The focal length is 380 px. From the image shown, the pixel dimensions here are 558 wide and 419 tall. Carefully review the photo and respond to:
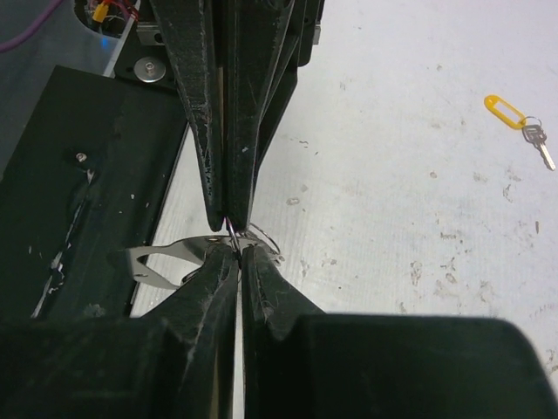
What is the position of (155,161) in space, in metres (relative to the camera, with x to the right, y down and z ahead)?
(-0.110, -0.042, 0.330)

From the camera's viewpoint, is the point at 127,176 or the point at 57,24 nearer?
the point at 127,176

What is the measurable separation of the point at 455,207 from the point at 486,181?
4.9cm

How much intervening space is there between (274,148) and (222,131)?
9.26 inches

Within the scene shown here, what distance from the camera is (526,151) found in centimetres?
41.4

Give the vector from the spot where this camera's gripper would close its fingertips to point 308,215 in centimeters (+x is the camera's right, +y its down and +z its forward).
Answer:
(4.1, -1.3, 19.2)

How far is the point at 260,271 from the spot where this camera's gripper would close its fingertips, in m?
0.038

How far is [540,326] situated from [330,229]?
0.201 metres

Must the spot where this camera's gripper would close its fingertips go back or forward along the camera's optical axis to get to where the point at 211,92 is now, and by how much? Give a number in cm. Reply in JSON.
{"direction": "back", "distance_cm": 3.1}

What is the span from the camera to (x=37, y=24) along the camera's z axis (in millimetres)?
347

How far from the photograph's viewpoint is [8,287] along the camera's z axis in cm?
27.1

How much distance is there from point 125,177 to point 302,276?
0.571 ft

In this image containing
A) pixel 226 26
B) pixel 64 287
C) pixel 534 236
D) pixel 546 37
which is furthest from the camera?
pixel 546 37

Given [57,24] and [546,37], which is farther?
[546,37]

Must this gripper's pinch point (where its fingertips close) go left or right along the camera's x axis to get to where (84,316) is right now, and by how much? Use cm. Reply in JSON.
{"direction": "left", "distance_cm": 13.2}

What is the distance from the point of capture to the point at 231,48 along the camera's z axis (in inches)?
4.41

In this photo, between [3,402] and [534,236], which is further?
[534,236]

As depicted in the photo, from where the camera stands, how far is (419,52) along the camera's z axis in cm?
43.6

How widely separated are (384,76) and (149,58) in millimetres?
245

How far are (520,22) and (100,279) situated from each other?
557 millimetres

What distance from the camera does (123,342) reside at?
0.109ft

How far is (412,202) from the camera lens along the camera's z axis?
36.6cm

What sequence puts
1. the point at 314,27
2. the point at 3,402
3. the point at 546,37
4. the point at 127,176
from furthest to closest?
the point at 546,37, the point at 127,176, the point at 314,27, the point at 3,402

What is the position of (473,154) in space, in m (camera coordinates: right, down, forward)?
(0.197, -0.056, 0.400)

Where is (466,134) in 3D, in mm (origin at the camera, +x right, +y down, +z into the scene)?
(192, -77, 407)

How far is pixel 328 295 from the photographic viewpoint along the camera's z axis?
31.9cm

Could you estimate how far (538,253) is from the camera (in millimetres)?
373
